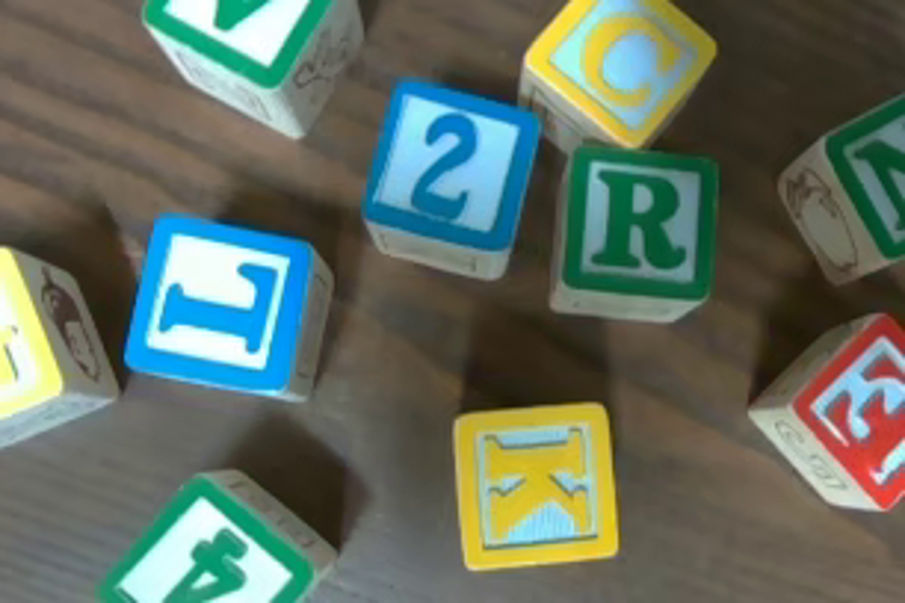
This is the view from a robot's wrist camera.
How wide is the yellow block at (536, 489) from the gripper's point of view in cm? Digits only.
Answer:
3.0
